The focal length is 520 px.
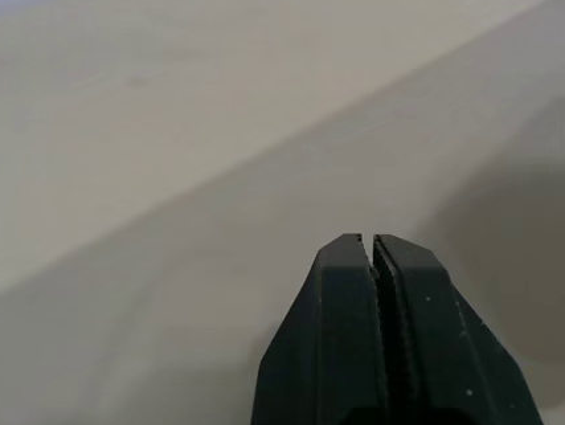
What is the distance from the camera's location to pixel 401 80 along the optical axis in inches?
13.32

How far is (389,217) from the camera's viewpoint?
221mm

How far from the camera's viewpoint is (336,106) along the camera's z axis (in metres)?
0.31

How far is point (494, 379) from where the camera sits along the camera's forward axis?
6.0 centimetres

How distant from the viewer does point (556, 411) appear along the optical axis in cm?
14.4

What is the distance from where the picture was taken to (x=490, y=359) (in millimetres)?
62

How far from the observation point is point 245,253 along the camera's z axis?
0.21m

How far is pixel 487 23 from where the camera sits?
0.42 metres

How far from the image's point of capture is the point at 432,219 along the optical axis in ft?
0.71
